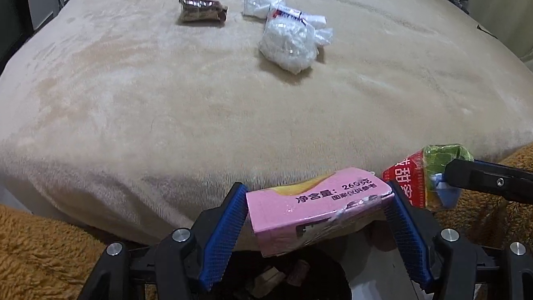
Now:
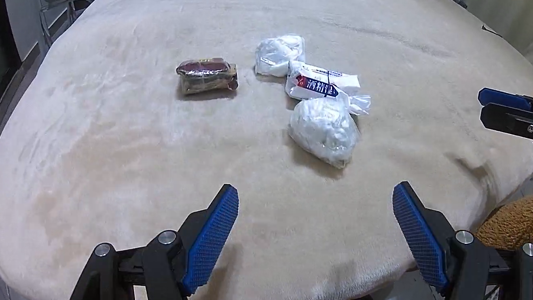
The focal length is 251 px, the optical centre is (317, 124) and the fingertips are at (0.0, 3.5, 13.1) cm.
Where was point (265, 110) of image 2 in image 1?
[244, 36]
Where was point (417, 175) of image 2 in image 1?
[375, 102]
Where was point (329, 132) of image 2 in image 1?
[287, 38]
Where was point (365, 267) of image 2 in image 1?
[309, 163]
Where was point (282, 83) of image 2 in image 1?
[263, 23]
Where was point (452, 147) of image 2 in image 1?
[418, 94]
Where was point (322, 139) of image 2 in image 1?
[281, 44]
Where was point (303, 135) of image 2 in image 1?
[268, 43]
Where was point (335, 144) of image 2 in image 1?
[292, 49]
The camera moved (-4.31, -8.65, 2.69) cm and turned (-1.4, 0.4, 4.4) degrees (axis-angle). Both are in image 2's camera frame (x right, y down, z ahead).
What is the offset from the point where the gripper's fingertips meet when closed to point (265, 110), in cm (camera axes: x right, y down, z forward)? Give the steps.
Same point in image 1: (244, 36)
Lens distortion: too large to triangulate
Depth ≈ 23.5 cm
Right of the camera = (x − centre x) × depth ÷ focal length = (265 − 317) × 23.5 ÷ 251 = -4.9 cm
Down from the camera = (y − centre y) × depth ÷ focal length = (110 − 124) × 23.5 ÷ 251 = -1.3 cm
From the fingertips = (right, down, depth) − fingertips = (-4.9, -1.3, 23.5) − (0.0, 3.5, 13.1) = (-4.9, -4.8, 10.4) cm
Between the fingers? no
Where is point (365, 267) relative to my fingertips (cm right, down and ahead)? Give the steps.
Same point in image 1: (309, 163)
Lens distortion: too large to triangulate
Depth ≈ 17.2 cm
Right of the camera ≈ 3.8 cm
Down from the camera ≈ 11.3 cm
From the fingertips = (right, down, depth) − fingertips = (3.8, 11.3, 17.2) − (0.0, 3.5, 13.1) = (3.8, 7.8, 4.1) cm
Between the fingers? no
